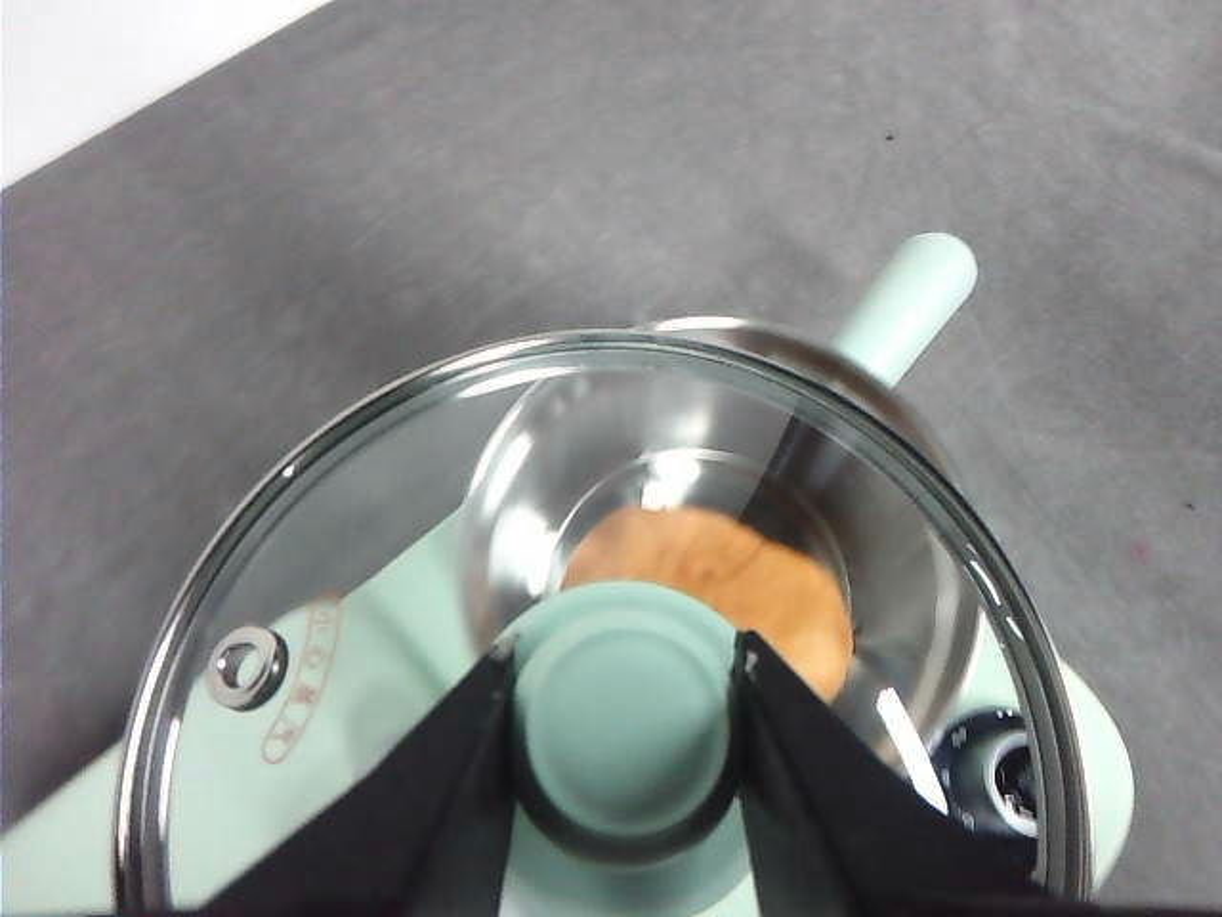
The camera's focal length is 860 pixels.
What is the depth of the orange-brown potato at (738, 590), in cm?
17.0
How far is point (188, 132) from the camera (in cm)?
47.7
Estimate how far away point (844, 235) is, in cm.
47.2
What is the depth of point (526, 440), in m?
0.170
